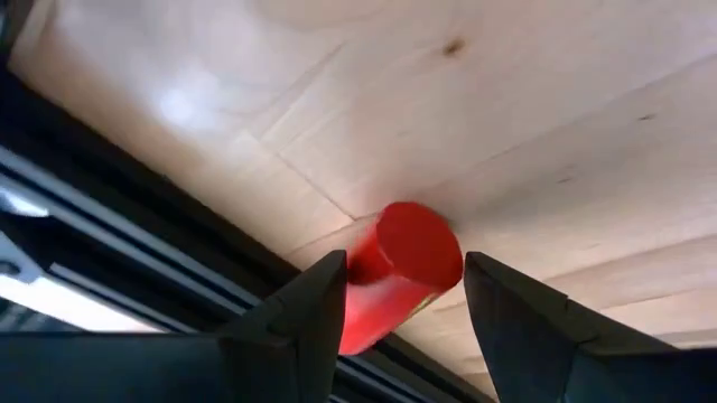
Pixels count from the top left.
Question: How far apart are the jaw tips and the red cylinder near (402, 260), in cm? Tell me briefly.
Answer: From the end effector fingertips to the red cylinder near (402, 260) it is 1.0 centimetres.

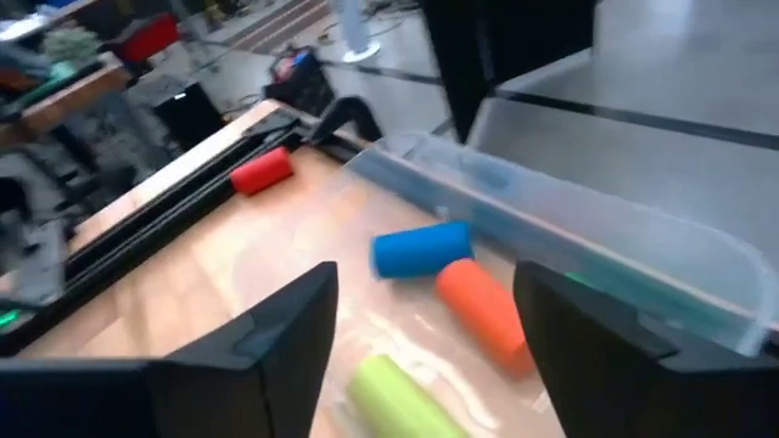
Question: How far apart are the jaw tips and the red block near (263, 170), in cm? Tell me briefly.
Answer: From the end effector fingertips to the red block near (263, 170) it is 33.4 centimetres.

